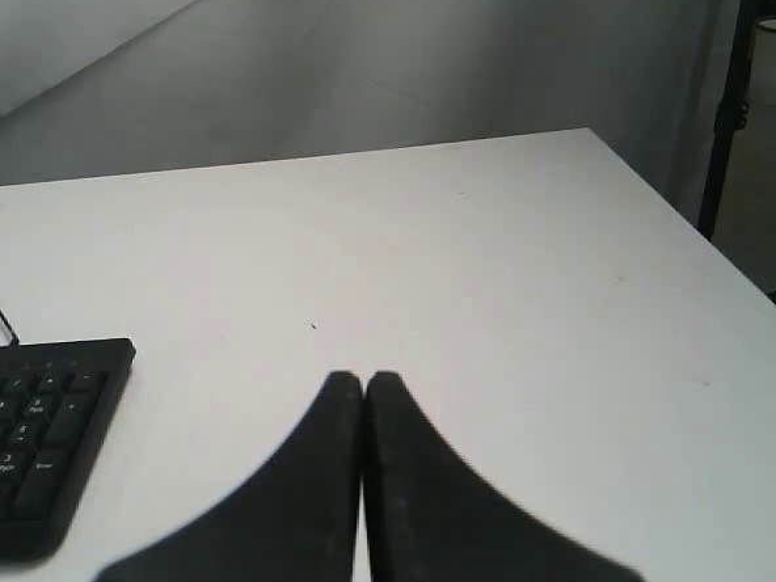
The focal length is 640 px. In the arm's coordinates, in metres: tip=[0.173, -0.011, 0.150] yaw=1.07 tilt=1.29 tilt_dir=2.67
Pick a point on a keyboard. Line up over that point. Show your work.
Keyboard: pixel (16, 435)
Where the gripper would land: below the picture
Gap right in the picture ≈ -0.191 m
Gap up in the picture ≈ 0.146 m
Picture right, in the arm's axes = (cos(yaw), sin(yaw)) = (cos(1.07), sin(1.07)) = (0.480, 0.877)
Picture up, in the arm's axes = (-sin(yaw), cos(yaw)) = (-0.877, 0.480)
Move = gap right × picture right + gap up × picture up = -0.191 × (0.480, 0.877) + 0.146 × (-0.877, 0.480) = (-0.220, -0.097) m
New position = tip + move = (0.173, -0.011) + (-0.220, -0.097) = (-0.047, -0.108) m
Distance to move = √((-0.220)² + (-0.097)²) = 0.240 m
Lined up before the move (within 0.02 m)? 0.240 ≥ 0.02, so no
